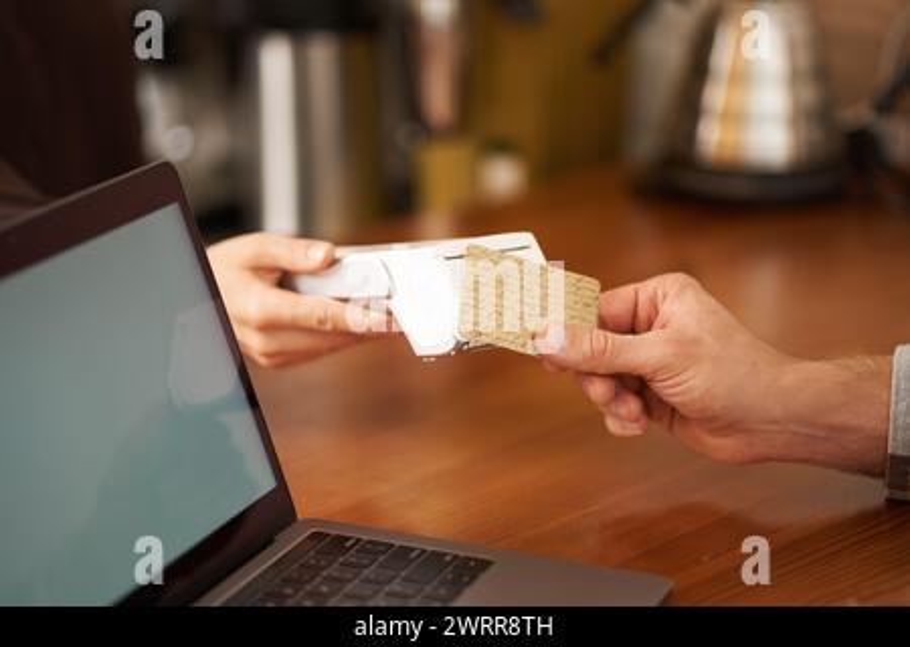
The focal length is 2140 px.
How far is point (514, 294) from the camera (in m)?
1.288
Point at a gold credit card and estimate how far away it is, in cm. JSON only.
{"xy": [520, 300], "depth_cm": 128.7}
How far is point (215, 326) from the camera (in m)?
1.242
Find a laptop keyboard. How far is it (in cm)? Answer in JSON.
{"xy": [367, 575], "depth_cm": 118.8}
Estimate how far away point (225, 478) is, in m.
1.219
